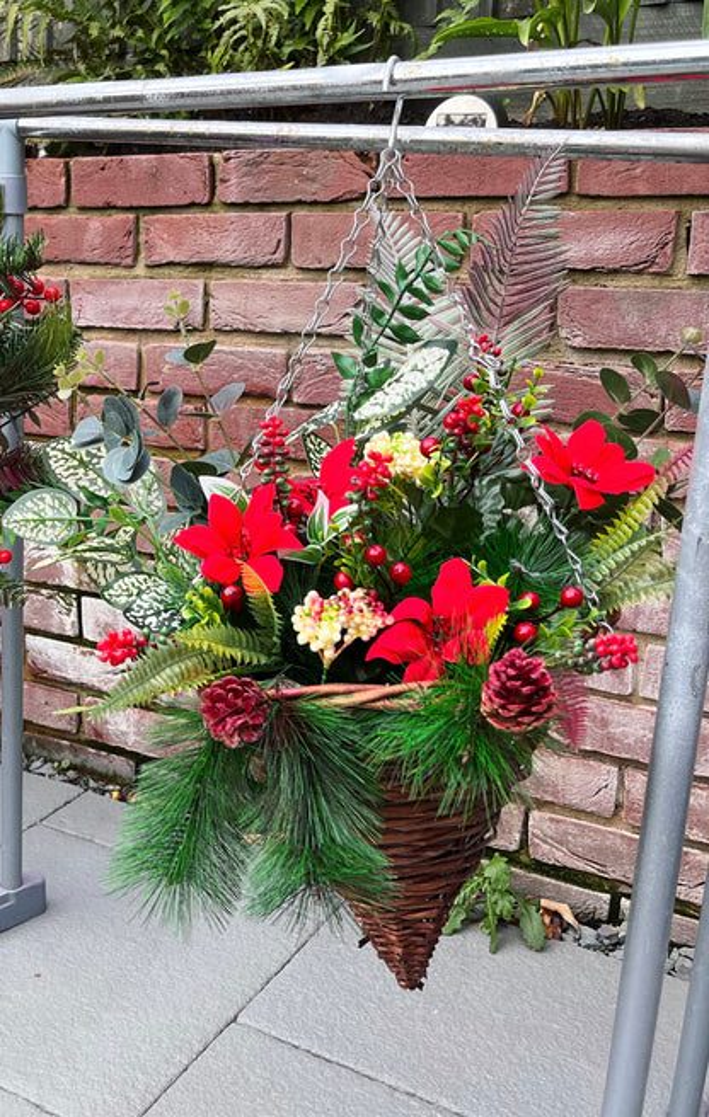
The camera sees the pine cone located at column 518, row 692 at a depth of 1067 mm.
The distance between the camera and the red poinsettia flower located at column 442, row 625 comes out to 1163 mm.
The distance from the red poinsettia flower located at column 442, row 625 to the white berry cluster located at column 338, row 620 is 80 mm.
